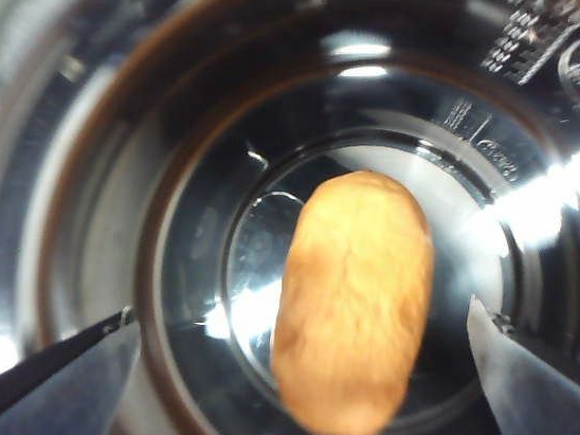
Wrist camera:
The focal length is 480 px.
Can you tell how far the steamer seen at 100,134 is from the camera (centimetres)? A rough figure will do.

About 15 centimetres

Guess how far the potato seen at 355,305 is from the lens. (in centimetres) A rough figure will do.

About 15 centimetres

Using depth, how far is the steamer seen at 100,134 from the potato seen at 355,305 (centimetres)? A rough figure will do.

About 9 centimetres

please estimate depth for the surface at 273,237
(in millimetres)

About 226 millimetres

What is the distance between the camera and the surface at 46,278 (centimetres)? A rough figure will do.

About 14 centimetres

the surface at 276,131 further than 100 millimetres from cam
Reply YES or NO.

YES

